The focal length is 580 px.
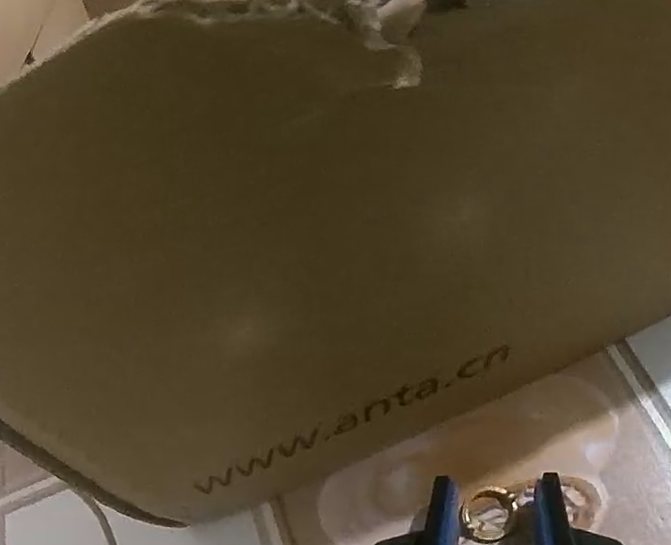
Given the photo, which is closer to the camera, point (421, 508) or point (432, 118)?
point (432, 118)

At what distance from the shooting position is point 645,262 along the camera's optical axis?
4.40 inches

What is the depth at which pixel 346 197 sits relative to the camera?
75mm

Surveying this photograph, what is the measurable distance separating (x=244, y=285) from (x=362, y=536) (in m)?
0.075

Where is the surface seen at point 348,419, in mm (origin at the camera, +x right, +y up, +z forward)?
(2, -31, 120)

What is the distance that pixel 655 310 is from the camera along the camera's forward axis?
131mm

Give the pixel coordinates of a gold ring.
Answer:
[485,514]

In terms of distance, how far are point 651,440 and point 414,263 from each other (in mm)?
79

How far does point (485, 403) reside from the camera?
136 mm

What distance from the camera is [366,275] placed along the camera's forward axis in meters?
0.088

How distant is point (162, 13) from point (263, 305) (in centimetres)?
4.6

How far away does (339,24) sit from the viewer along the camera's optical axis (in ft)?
0.184

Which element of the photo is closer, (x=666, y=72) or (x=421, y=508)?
(x=666, y=72)

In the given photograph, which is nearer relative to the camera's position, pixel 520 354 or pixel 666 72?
pixel 666 72

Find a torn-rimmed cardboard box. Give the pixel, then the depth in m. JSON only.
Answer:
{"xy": [343, 168], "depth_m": 0.072}

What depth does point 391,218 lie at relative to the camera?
81 mm

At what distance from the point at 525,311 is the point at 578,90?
2.04 inches

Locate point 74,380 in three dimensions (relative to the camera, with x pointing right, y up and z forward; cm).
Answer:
(-4.2, -1.5, 8.4)

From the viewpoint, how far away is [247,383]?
0.098 m
